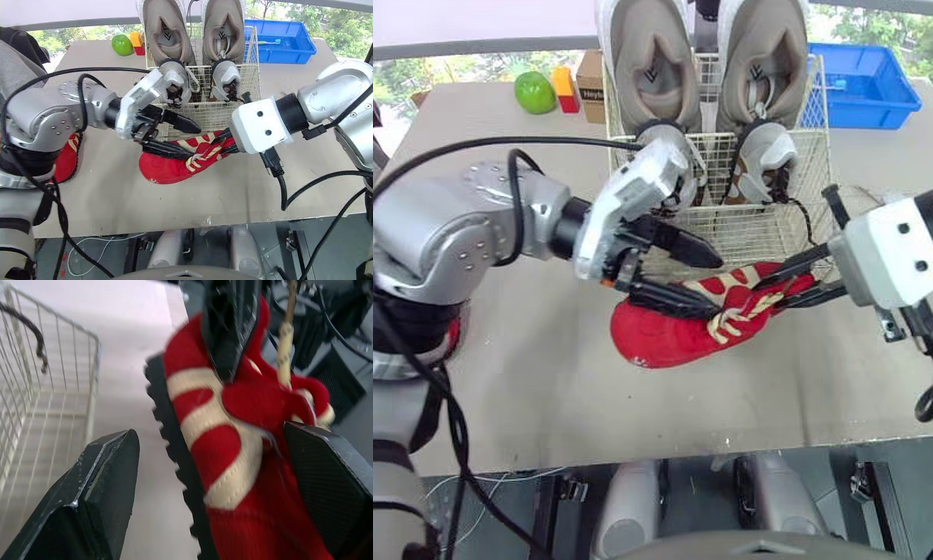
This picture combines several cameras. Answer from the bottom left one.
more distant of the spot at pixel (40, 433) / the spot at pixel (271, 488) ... The spot at pixel (40, 433).
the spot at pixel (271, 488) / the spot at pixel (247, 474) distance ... 11mm.
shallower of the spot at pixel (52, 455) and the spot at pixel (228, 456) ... The spot at pixel (228, 456).
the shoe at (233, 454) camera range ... 90mm.
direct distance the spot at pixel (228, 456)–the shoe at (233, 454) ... 2mm.
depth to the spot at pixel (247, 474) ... 89mm.
